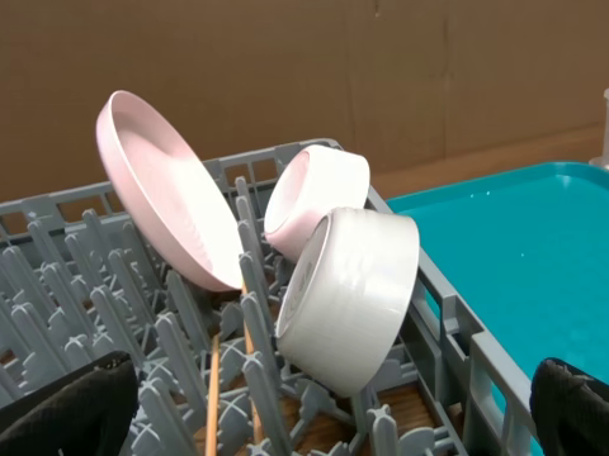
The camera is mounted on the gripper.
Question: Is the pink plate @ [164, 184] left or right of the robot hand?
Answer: Left.

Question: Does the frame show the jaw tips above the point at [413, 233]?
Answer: No.

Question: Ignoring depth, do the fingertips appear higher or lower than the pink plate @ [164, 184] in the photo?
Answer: Lower.

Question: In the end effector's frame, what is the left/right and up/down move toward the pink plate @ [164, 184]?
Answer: 15.4 centimetres to the left; 5.3 centimetres down.

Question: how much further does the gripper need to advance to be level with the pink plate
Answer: Roughly 27.6 centimetres.

